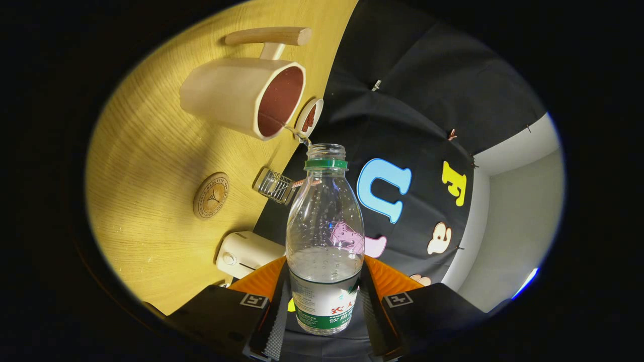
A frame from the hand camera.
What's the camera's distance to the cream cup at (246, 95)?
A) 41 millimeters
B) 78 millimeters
B
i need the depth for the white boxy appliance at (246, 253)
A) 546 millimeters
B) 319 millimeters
B
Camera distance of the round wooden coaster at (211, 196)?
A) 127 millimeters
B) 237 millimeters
B
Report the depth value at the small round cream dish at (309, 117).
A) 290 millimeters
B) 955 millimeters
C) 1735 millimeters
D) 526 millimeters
D
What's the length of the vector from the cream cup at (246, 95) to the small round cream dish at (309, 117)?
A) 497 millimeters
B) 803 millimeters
A
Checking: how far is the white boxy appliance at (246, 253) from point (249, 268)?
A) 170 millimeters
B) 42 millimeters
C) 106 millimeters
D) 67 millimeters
B
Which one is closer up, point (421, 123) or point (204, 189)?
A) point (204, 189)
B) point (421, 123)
A
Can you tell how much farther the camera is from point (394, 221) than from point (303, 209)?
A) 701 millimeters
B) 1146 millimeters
A
